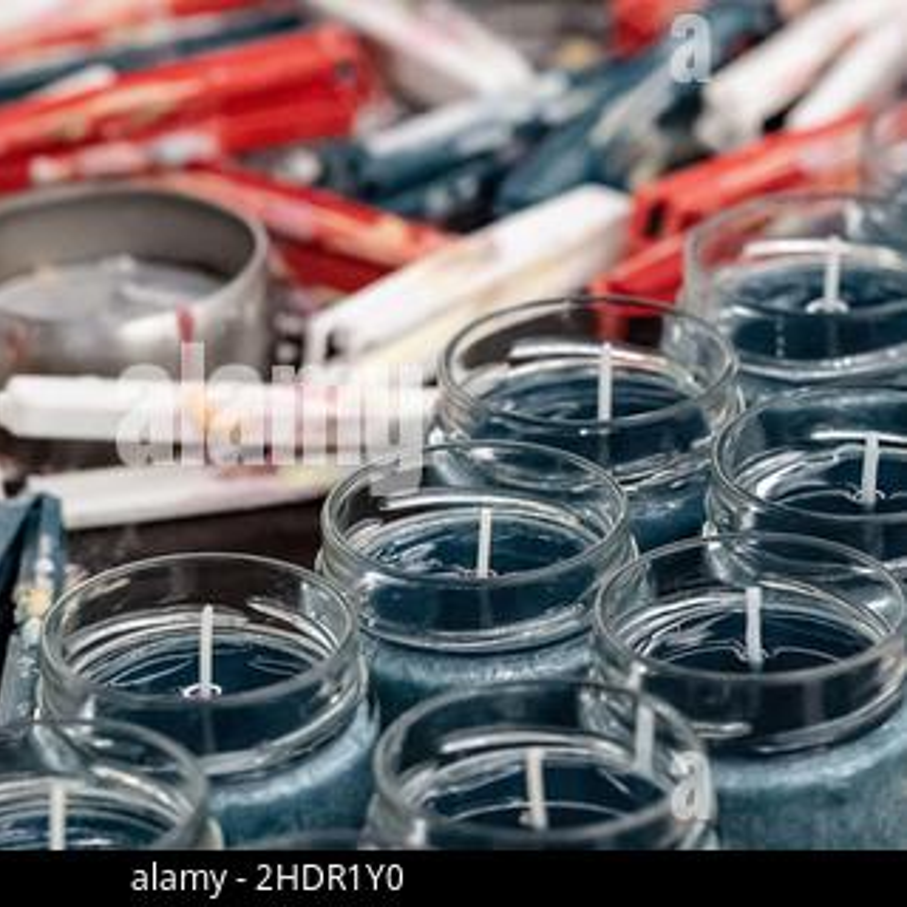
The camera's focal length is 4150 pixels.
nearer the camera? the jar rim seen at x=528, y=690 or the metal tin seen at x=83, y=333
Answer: the jar rim
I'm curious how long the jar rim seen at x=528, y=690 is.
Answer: ~56 mm
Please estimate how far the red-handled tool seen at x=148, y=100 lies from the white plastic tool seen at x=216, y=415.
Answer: ~130 mm
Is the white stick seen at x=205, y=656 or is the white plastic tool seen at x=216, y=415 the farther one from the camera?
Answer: the white plastic tool
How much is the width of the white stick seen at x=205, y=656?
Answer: ~2 mm
